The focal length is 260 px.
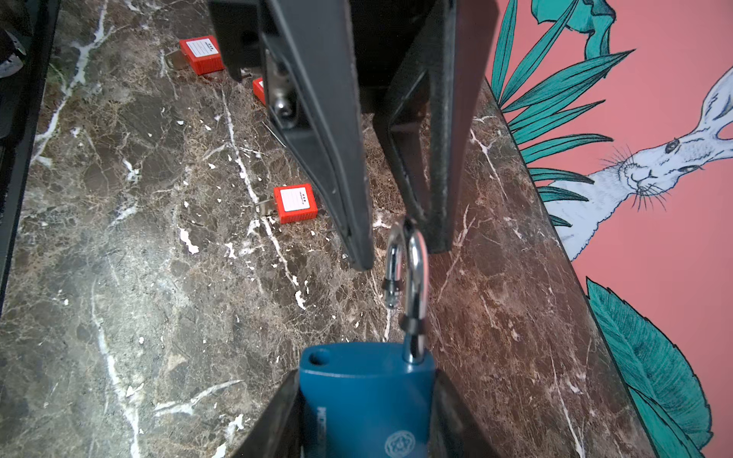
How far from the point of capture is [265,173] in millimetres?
337

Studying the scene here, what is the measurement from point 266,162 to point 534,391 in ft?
1.506

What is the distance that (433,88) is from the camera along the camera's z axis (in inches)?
3.43

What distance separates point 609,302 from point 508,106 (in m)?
0.409

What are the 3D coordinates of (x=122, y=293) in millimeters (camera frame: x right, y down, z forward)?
(-233, 52, 249)

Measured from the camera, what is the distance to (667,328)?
14.79 inches

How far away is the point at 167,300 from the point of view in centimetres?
25.8

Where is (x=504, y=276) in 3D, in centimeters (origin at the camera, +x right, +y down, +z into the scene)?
(21.7, 5.9, 39.7)

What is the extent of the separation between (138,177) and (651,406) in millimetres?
775

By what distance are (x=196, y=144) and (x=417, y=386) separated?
14.30 inches

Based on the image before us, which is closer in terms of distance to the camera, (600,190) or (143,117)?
(143,117)

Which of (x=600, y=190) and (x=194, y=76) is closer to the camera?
(x=194, y=76)

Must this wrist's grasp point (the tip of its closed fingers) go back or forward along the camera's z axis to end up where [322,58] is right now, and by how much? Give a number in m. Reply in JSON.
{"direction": "back", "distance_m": 0.027}

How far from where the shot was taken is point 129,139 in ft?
0.984

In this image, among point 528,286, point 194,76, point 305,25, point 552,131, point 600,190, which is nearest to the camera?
point 305,25

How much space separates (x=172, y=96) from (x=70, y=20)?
15.3cm

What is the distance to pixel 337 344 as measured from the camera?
9.3 cm

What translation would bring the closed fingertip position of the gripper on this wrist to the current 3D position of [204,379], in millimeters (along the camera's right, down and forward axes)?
(-150, 78, 151)

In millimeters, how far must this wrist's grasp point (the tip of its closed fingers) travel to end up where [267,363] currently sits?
210

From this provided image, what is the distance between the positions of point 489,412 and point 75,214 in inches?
19.77

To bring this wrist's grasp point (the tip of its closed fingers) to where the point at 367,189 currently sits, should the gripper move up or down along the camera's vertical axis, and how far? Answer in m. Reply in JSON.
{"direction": "up", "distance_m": 0.064}

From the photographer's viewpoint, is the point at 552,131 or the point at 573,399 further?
the point at 552,131

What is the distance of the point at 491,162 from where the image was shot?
1.576 feet

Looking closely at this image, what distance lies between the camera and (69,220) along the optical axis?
10.09 inches

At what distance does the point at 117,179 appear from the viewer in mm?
282

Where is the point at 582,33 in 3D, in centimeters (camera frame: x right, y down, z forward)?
(36.9, -32.1, 43.5)

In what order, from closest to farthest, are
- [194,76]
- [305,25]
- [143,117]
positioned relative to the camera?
[305,25] < [143,117] < [194,76]
